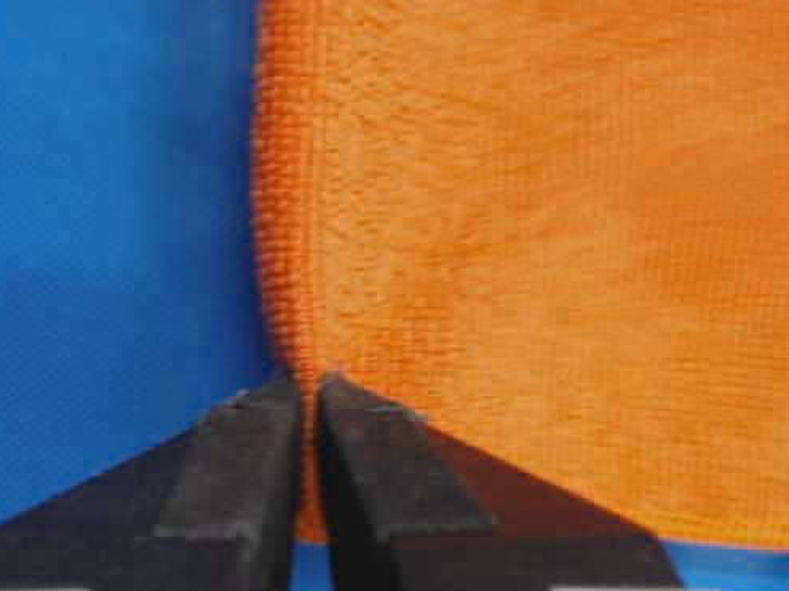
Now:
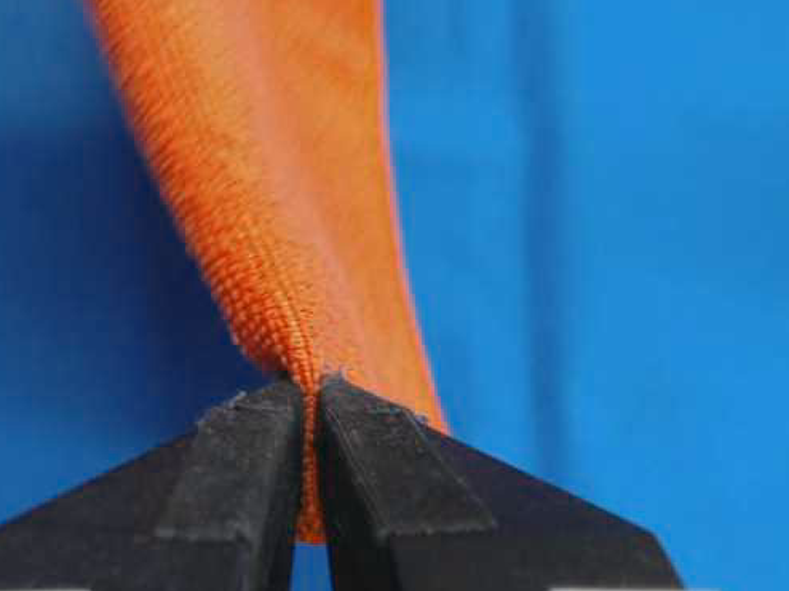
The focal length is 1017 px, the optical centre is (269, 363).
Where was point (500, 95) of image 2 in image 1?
out of view
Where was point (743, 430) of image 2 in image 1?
out of view
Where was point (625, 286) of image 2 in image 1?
out of view
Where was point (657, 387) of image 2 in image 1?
out of view
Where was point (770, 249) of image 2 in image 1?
out of view
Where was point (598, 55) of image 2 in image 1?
out of view
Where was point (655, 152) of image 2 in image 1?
out of view
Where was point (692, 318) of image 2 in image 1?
out of view
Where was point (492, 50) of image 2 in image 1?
out of view
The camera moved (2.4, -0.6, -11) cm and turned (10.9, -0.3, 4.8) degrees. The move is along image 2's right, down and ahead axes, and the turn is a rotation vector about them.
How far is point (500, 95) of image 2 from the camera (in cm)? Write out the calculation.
In image 1: out of view, so can't triangulate
Estimated depth ≈ 31.2 cm
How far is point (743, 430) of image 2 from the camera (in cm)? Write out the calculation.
In image 1: out of view, so can't triangulate
Estimated depth ≈ 30.2 cm
